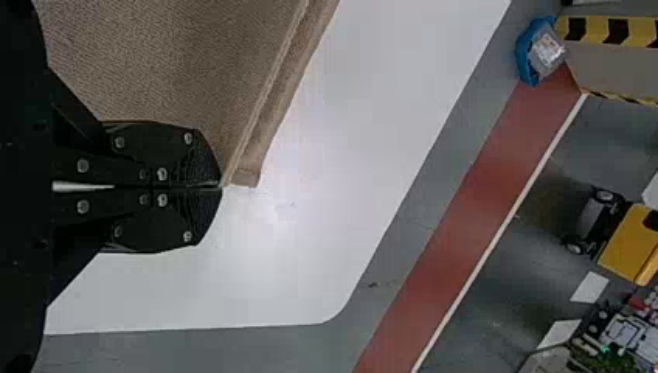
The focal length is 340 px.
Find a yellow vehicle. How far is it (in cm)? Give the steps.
Position in the image: (615, 237)
Edge pixels: (605, 266), (636, 204)
Span in the image = √((636 − 605)² + (266 − 204)²) = 69 px
True span ≈ 69.2 cm
Depth = focal length × true span / span in the image = 340 × 69.2 / 69 = 341.0 cm
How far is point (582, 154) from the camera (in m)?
2.988
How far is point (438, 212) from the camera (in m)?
2.034
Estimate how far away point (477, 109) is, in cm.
181.1
